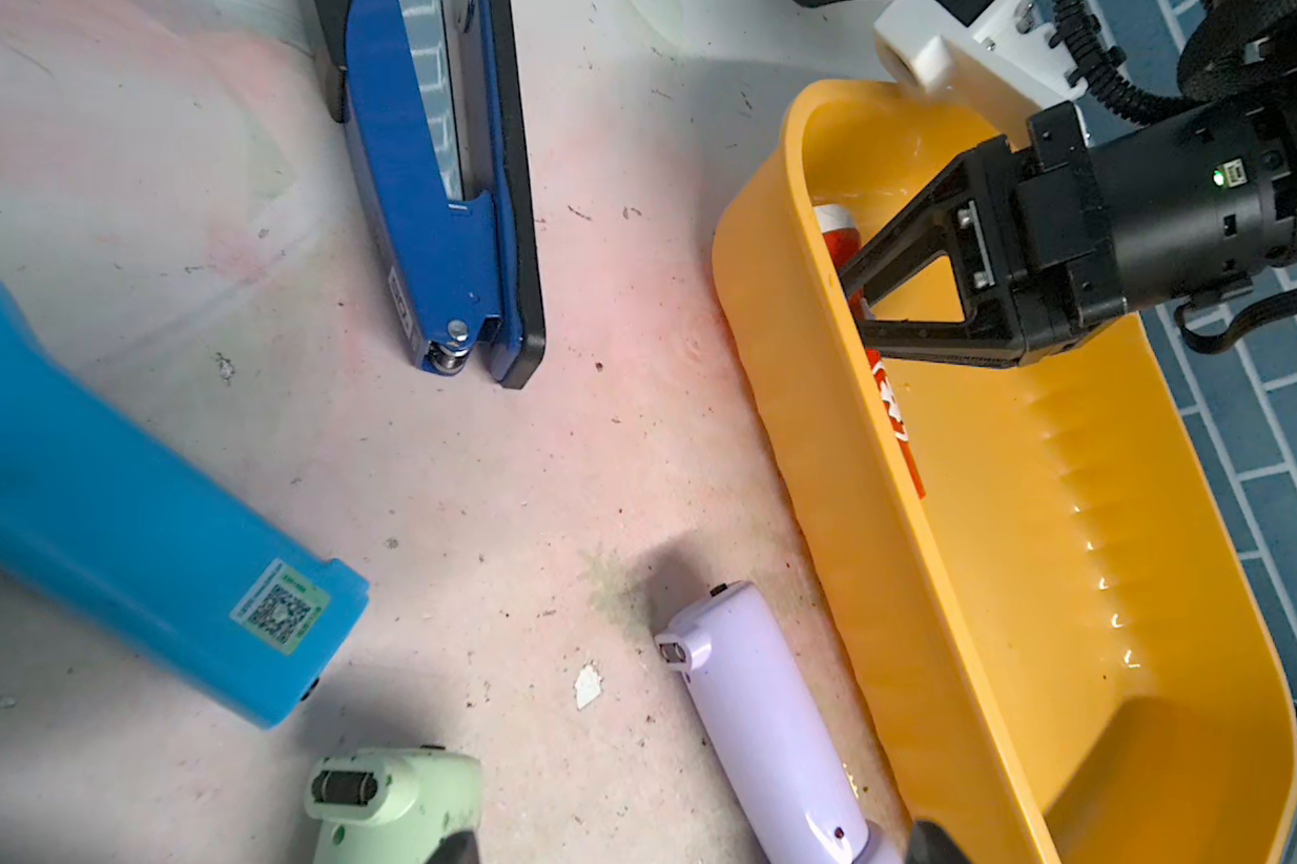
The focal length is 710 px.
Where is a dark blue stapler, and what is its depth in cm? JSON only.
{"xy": [438, 149], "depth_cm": 21.4}
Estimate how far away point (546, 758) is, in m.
0.212
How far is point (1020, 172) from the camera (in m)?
0.221
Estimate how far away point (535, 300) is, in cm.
21.0
